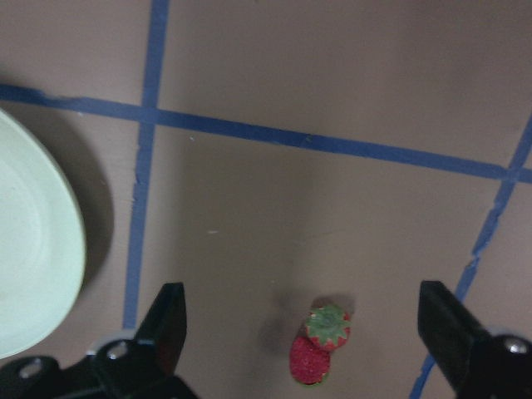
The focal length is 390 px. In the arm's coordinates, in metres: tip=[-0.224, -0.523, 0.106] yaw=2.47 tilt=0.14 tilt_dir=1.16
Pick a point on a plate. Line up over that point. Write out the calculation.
Plate: pixel (41, 224)
Spot straight below the gripper: (287, 203)
Offset right in the image ≈ -0.161 m
Offset up in the image ≈ -0.008 m
Image right, in the arm's axes = (cos(yaw), sin(yaw)) = (cos(2.47), sin(2.47)) = (-0.783, 0.622)
Image up, in the arm's axes = (-sin(yaw), cos(yaw)) = (-0.622, -0.783)
Move = offset right × image right + offset up × image up = -0.161 × (-0.783, 0.622) + (-0.008) × (-0.622, -0.783) = (0.131, -0.094) m
Goal = tip + move = (-0.224, -0.523) + (0.131, -0.094) = (-0.093, -0.617) m
Distance to move = √(0.131² + (-0.094)²) = 0.161 m
Lined up to begin with (within 0.02 m)? 0.161 ≥ 0.02, so no
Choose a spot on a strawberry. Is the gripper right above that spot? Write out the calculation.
Strawberry: pixel (327, 323)
Spot straight below the gripper: (287, 203)
Offset right in the image ≈ 0.026 m
Offset up in the image ≈ -0.083 m
Image right, in the arm's axes = (cos(yaw), sin(yaw)) = (cos(2.47), sin(2.47)) = (-0.783, 0.622)
Image up, in the arm's axes = (-sin(yaw), cos(yaw)) = (-0.622, -0.783)
Move = offset right × image right + offset up × image up = 0.026 × (-0.783, 0.622) + (-0.083) × (-0.622, -0.783) = (0.031, 0.081) m
Goal = tip + move = (-0.224, -0.523) + (0.031, 0.081) = (-0.193, -0.442) m
Distance to move = √(0.031² + 0.081²) = 0.087 m
Lined up (within 0.02 m)? 0.087 ≥ 0.02, so no
